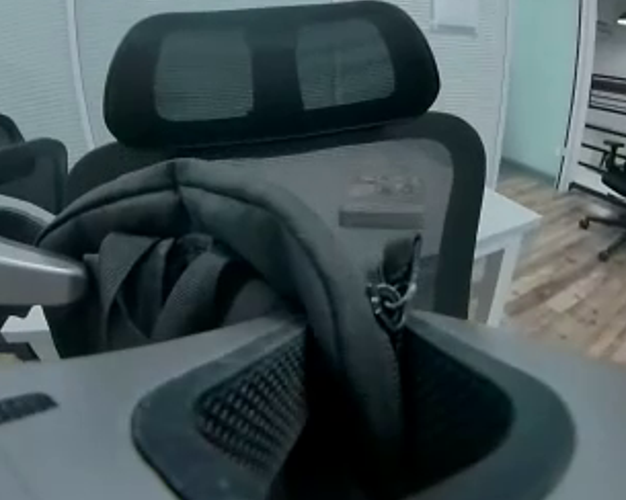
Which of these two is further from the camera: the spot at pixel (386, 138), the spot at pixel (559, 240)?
the spot at pixel (559, 240)

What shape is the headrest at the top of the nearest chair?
It is a wide, rounded rectangle with two mesh panels.

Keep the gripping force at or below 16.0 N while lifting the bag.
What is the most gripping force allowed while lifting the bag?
16.0 N

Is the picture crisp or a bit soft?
A bit soft and blurry

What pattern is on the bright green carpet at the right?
It's not green carpet; the floor is wood-look planks.

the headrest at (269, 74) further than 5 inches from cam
yes

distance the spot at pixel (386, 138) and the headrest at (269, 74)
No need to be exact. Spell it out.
seven inches

